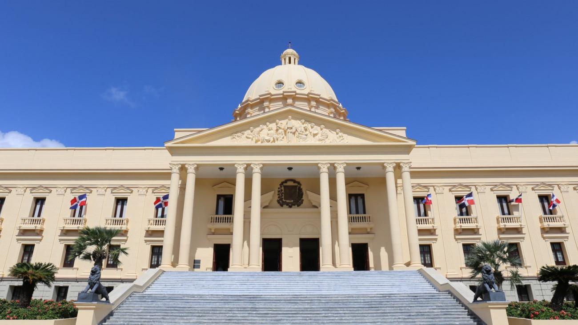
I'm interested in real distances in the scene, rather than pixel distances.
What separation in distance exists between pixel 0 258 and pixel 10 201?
465 cm

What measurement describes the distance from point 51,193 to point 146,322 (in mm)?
22398

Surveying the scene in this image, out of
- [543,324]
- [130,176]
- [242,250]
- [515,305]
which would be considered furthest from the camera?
[130,176]

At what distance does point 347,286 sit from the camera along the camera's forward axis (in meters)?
19.9

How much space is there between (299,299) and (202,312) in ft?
13.9

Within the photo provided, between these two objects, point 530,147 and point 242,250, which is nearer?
point 242,250

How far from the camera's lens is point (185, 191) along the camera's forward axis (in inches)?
1097

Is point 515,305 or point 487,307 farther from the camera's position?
point 515,305

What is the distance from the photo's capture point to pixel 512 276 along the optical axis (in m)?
19.6

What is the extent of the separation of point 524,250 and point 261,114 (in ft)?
72.0

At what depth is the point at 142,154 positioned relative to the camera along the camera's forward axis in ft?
113

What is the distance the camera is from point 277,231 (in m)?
31.0

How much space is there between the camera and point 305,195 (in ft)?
104

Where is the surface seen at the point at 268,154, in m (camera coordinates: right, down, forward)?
(-1.43, -0.60, 27.84)

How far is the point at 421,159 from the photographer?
33.3m

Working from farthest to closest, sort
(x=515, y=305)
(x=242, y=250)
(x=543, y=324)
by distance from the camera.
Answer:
1. (x=242, y=250)
2. (x=515, y=305)
3. (x=543, y=324)

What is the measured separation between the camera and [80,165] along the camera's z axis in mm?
33781

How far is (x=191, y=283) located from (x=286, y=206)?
1196 centimetres

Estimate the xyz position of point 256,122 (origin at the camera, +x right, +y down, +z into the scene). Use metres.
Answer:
(-2.39, -2.90, 28.80)

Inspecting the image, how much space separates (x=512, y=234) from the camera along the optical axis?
97.9 ft

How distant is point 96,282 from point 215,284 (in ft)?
21.3

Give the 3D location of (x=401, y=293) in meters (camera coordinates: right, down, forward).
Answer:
(5.23, 6.09, 18.33)

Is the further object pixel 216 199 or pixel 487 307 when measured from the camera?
pixel 216 199
